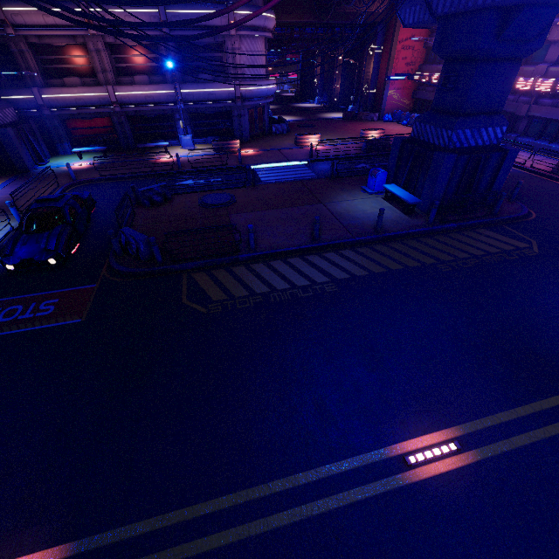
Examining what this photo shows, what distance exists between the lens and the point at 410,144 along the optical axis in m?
14.3

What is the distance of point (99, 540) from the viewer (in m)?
4.63

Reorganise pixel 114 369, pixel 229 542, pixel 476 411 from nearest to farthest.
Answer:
pixel 229 542, pixel 476 411, pixel 114 369

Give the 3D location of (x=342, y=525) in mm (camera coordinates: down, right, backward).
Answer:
(4161, 1072, -4730)

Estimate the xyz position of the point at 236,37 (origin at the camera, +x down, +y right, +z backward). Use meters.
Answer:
(-19.15, -3.42, -22.08)

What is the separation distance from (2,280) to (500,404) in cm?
1595

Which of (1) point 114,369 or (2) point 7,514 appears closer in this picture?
(2) point 7,514

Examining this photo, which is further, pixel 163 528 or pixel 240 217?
pixel 240 217

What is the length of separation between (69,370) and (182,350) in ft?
9.23

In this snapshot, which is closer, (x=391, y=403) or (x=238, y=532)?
(x=238, y=532)

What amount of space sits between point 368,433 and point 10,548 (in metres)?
6.49

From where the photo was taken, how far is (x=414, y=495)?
5.04 m

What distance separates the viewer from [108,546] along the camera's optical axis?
15.0 feet

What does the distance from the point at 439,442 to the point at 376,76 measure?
40214mm

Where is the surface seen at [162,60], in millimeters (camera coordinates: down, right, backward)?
(-17320, -9299, -22125)

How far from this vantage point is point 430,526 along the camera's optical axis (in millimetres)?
4707

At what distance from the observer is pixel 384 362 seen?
23.8ft

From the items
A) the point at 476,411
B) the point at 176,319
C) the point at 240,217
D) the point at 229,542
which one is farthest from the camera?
the point at 240,217

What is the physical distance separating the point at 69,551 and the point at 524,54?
19841mm

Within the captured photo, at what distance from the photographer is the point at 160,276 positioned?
10.3 metres

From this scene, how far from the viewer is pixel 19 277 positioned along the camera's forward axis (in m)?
10.4

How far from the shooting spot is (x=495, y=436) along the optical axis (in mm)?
5809

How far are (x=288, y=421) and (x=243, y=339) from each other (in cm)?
261
